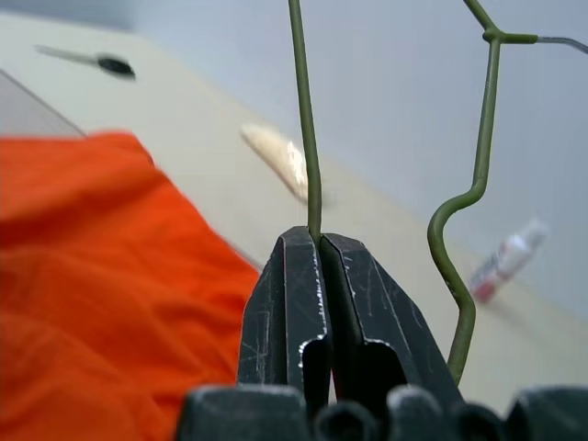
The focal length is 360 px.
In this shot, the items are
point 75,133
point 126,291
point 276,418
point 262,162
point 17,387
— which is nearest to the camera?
point 276,418

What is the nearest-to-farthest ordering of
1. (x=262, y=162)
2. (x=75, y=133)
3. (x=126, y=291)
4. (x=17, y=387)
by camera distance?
(x=17, y=387) → (x=126, y=291) → (x=75, y=133) → (x=262, y=162)

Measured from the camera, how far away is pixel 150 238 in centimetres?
30.9

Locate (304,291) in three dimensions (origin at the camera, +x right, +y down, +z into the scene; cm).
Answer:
(0.3, 1.3, 6.6)

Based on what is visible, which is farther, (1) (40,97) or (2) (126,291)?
(1) (40,97)

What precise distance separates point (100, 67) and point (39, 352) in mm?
539

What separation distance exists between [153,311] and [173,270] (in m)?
0.060

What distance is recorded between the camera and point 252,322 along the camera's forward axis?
64 mm

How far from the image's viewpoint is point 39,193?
268mm

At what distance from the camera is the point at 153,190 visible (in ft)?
1.176

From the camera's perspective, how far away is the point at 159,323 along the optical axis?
0.231 meters

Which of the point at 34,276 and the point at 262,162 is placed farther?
the point at 262,162

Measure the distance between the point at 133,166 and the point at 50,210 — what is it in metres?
0.105

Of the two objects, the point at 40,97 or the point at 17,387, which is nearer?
the point at 17,387

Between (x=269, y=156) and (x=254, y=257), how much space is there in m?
0.224

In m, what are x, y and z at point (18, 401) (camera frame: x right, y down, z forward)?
(-0.125, 0.085, 0.167)

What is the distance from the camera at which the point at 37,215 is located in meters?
0.248

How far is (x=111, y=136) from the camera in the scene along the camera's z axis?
0.387 meters

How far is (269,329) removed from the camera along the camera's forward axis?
0.203ft

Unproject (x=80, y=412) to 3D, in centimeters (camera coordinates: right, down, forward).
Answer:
(-9.9, 9.2, 17.1)

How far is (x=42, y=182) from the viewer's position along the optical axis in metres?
0.284

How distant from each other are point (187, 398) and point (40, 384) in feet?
0.580
